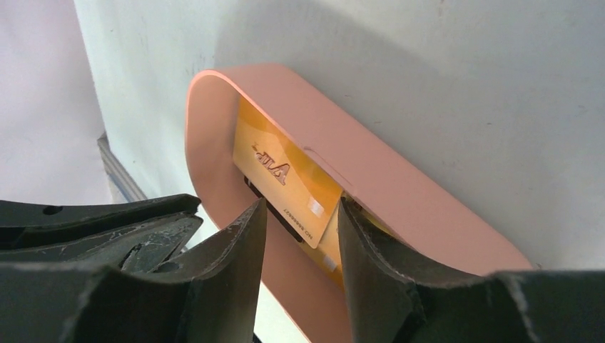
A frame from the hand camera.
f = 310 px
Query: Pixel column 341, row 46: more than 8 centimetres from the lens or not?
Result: Yes.
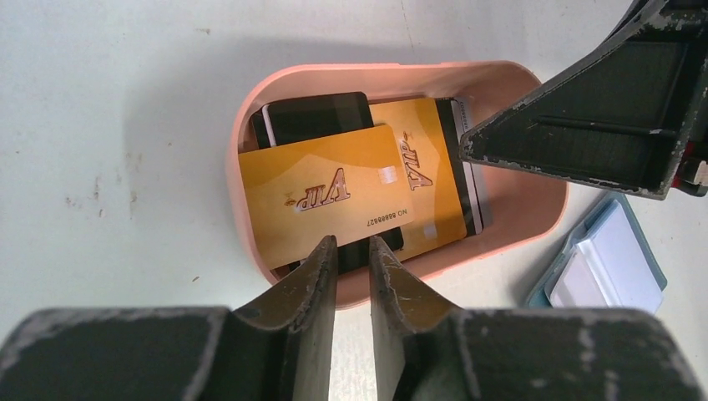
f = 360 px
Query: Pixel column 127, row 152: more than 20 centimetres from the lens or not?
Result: No.
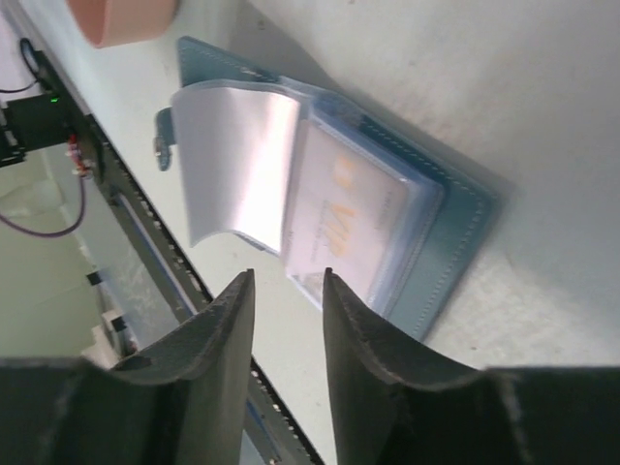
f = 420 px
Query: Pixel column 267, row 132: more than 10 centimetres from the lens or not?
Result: Yes.
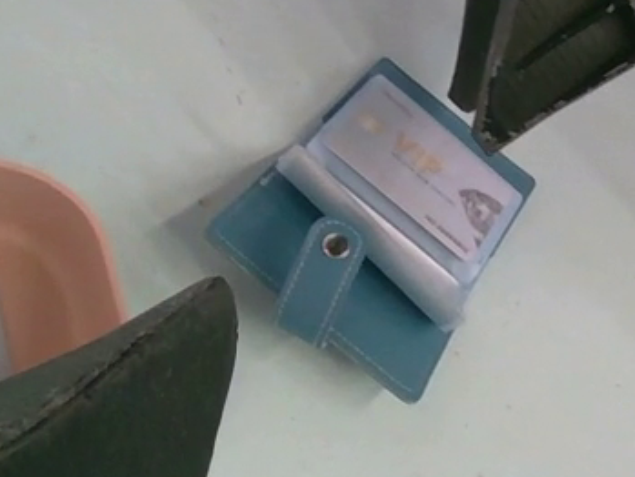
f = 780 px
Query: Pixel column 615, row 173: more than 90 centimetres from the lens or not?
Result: No.
